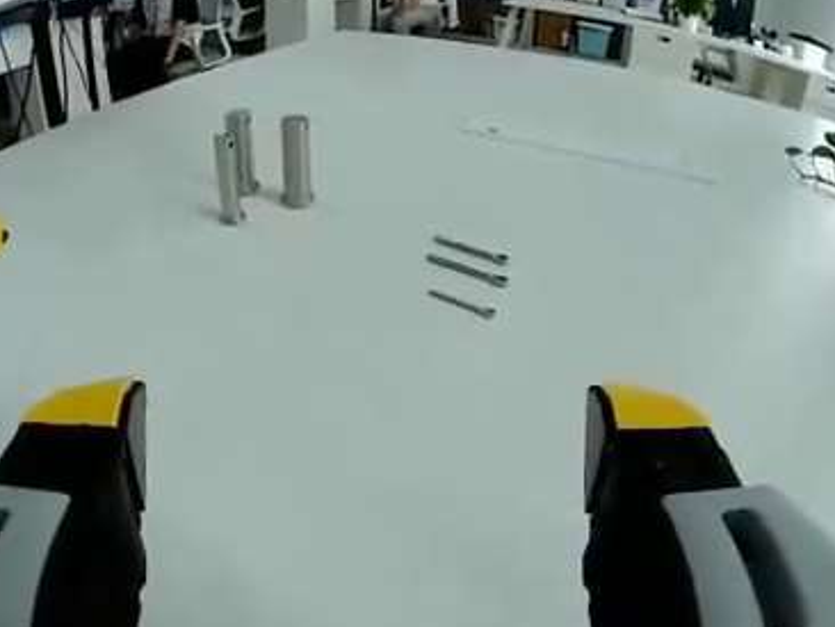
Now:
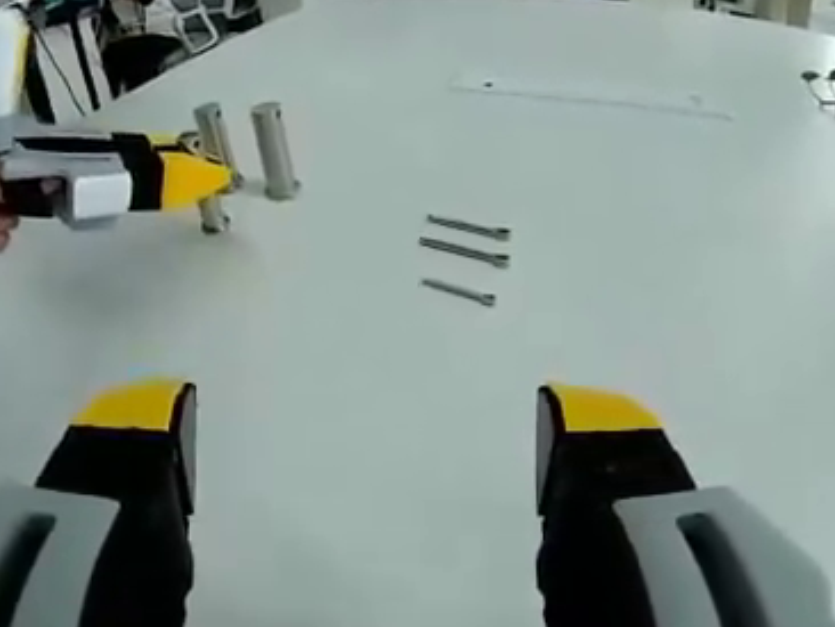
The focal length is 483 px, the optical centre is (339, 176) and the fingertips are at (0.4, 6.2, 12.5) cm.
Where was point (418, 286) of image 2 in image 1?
[423, 296]
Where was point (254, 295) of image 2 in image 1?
[266, 290]
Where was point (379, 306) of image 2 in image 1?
[383, 317]
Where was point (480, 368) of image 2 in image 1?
[479, 382]
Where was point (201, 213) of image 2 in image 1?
[222, 210]
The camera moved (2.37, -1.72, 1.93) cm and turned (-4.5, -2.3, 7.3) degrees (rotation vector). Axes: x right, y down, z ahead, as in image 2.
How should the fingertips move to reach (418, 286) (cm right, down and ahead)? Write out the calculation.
Match in image 1: (423, 296)
Lens distortion: small
Without the rotation = (423, 296) rotated by (4.5, 2.3, -7.3) degrees = (454, 245)
Disparity in y = 245 - 286 = -41 px
Pixels from centre = 245 - 176 = 69 px
Depth = (focal length * move down - pixels from centre * move ahead) / disparity = (483 * (-1.72) - 69 * 1.93) / (-41) = (-830.76 - 133.17) / (-41) = -963.93 / (-41) = 23.5 cm
Right of the camera: about 3.9 cm
Down from the camera: about 5.5 cm
Offset = (right, down, depth) - fingertips = (3.9, 5.5, 23.5) - (0.4, 6.2, 12.5) = (3.5, -0.7, 11.0) cm
Would the fingertips close on that exact spot? no
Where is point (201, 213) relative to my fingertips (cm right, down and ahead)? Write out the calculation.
Match in image 1: (222, 210)
Lens distortion: small
Without the rotation = (222, 210) rotated by (4.5, 2.3, -7.3) degrees = (245, 185)
Disparity in x = 245 - 201 = 44 px
Pixels from centre = 245 - 339 = -94 px
Depth = (focal length * move right - pixels from centre * move ahead) / disparity = (483 * 2.37 - (-94) * 1.93) / 44 = (1144.71 - (-181.42)) / 44 = 1326.13 / 44 = 30.1 cm
Right of the camera: about -8.8 cm
Down from the camera: about 2.4 cm
Offset = (right, down, depth) - fingertips = (-8.8, 2.4, 30.1) - (0.4, 6.2, 12.5) = (-9.2, -3.8, 17.6) cm
Would the fingertips close on that exact spot? no
